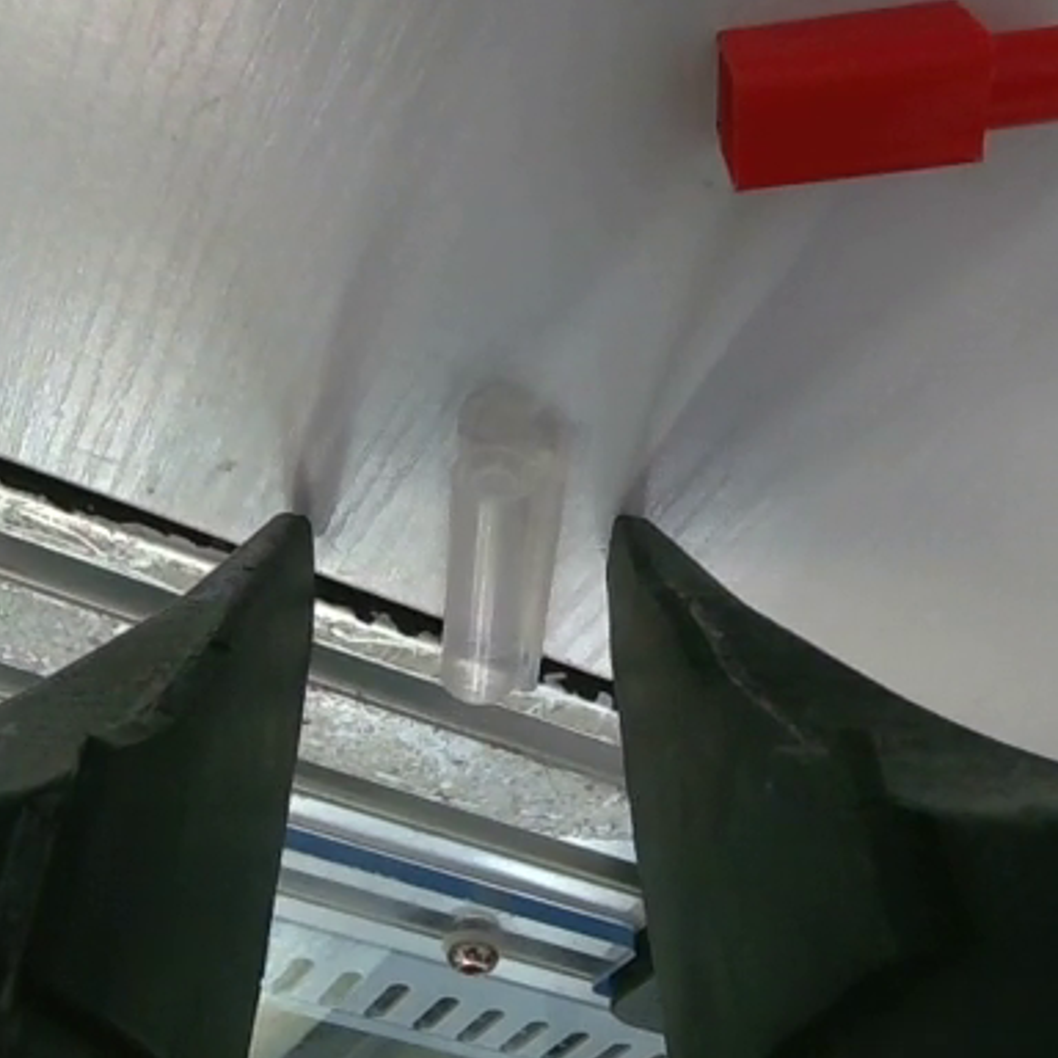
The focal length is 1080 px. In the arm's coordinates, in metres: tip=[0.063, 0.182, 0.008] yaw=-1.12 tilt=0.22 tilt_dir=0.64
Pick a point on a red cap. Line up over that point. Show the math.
Red cap: pixel (877, 89)
Where the gripper would land: (458, 526)
Error right in the image ≈ 0.039 m
Error up in the image ≈ 0.068 m
Image right, in the arm's axes = (cos(yaw), sin(yaw)) = (cos(-1.12), sin(-1.12)) = (0.436, -0.900)
Image up, in the arm's axes = (-sin(yaw), cos(yaw)) = (0.900, 0.436)
Move = error right * image right + error up * image up = 0.039 * (0.436, -0.900) + 0.068 * (0.900, 0.436) = (0.078, -0.005) m
New position = tip + move = (0.063, 0.182) + (0.078, -0.005) = (0.141, 0.177) m
Distance to move = sqrt(0.078^2 + (-0.005)^2) = 0.078 m
Lined up before the move (within 0.02 m)? 0.078 >= 0.02, so no
